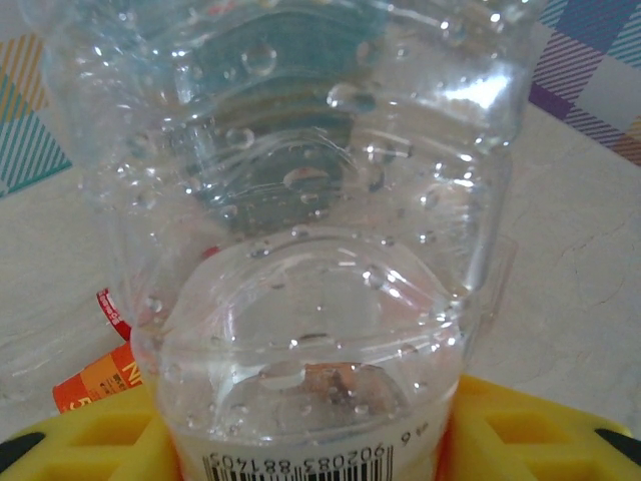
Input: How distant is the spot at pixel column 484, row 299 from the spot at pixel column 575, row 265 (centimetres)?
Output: 12.9 cm
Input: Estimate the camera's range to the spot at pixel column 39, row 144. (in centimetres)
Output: 54.4 cm
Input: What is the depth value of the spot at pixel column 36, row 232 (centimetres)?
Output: 50.2 cm
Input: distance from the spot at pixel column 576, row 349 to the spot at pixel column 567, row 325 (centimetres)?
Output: 2.7 cm
